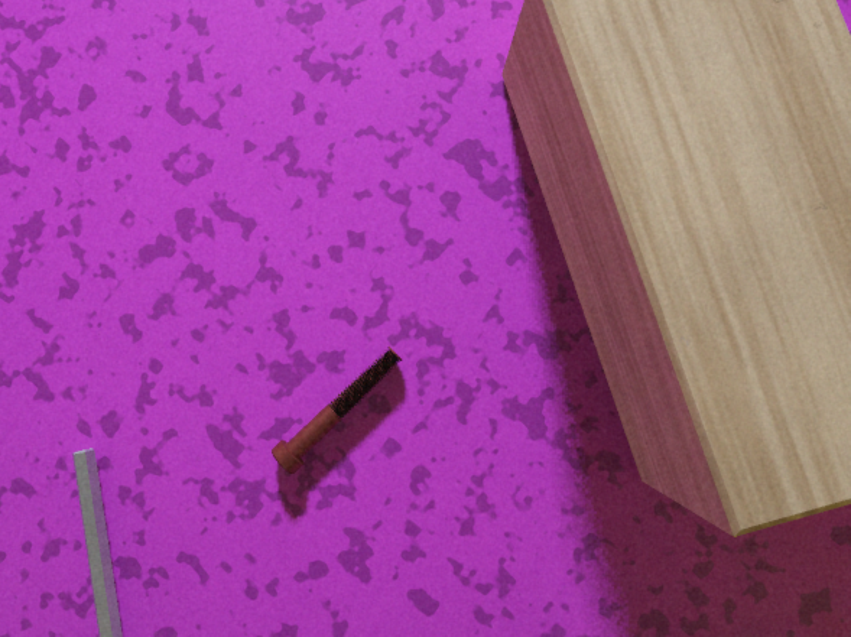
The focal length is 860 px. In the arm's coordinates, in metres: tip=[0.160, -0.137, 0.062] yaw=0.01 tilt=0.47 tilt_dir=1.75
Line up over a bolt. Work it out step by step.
Bolt: pixel (331, 413)
Going straight down, the gripper lands at: (388, 445)
Gap right in the picture ≈ -0.013 m
Gap up in the picture ≈ 0.007 m
Picture right, in the arm's axes = (cos(yaw), sin(yaw)) = (cos(0.01), sin(0.01)) = (1.000, 0.010)
Picture up, in the arm's axes = (-sin(yaw), cos(yaw)) = (-0.010, 1.000)
Move = gap right · picture right + gap up · picture up = -0.013 · (1.000, 0.010) + 0.007 · (-0.010, 1.000) = (-0.013, 0.007) m
Target = tip + move = (0.160, -0.137) + (-0.013, 0.007) = (0.147, -0.130) m
Length of the move = √((-0.013)² + 0.007²) = 0.015 m
Lined up before moving (within 0.02 m)? 0.015 < 0.02, so yes
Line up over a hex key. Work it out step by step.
Hex key: pixel (97, 543)
Going straight down, the gripper lands at: (388, 445)
Gap right in the picture ≈ -0.068 m
Gap up in the picture ≈ -0.024 m
Picture right, in the arm's axes = (cos(yaw), sin(yaw)) = (cos(0.01), sin(0.01)) = (1.000, 0.010)
Picture up, in the arm's axes = (-sin(yaw), cos(yaw)) = (-0.010, 1.000)
Move = gap right · picture right + gap up · picture up = -0.068 · (1.000, 0.010) + (-0.024) · (-0.010, 1.000) = (-0.068, -0.025) m
Target = tip + move = (0.160, -0.137) + (-0.068, -0.025) = (0.092, -0.162) m
Length of the move = √((-0.068)² + (-0.025)²) = 0.072 m
Lined up before moving (within 0.02 m)? 0.072 ≥ 0.02, so no
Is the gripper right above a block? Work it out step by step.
Block: pixel (705, 200)
Going straight down, the gripper lands at: (388, 445)
Gap right in the picture ≈ 0.054 m
Gap up in the picture ≈ 0.048 m
Picture right, in the arm's axes = (cos(yaw), sin(yaw)) = (cos(0.01), sin(0.01)) = (1.000, 0.010)
Picture up, in the arm's axes = (-sin(yaw), cos(yaw)) = (-0.010, 1.000)
Move = gap right · picture right + gap up · picture up = 0.054 · (1.000, 0.010) + 0.048 · (-0.010, 1.000) = (0.054, 0.049) m
Target = tip + move = (0.160, -0.137) + (0.054, 0.049) = (0.214, -0.088) m
Length of the move = √(0.054² + 0.049²) = 0.073 m
Lined up (within 0.02 m)? 0.073 ≥ 0.02, so no
